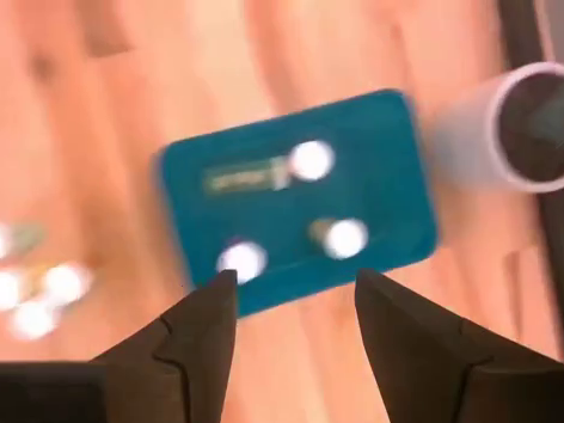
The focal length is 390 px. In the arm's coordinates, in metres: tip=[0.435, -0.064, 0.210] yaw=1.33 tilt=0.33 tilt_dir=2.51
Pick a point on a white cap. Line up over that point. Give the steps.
White cap: pixel (244, 257)
Going straight down, the gripper lands at: (245, 227)
Error right in the picture ≈ -0.003 m
Error up in the picture ≈ -0.017 m
Picture right, in the arm's axes = (cos(yaw), sin(yaw)) = (cos(1.33), sin(1.33)) = (0.238, 0.971)
Picture up, in the arm's axes = (-sin(yaw), cos(yaw)) = (-0.971, 0.238)
Move = error right · picture right + error up · picture up = -0.003 · (0.238, 0.971) + (-0.017) · (-0.971, 0.238) = (0.016, -0.007) m
New position = tip + move = (0.435, -0.064) + (0.016, -0.007) = (0.451, -0.071) m
Length of the move = √(0.016² + (-0.007)²) = 0.017 m
Lined up already (within 0.02 m)? 0.017 < 0.02, so yes
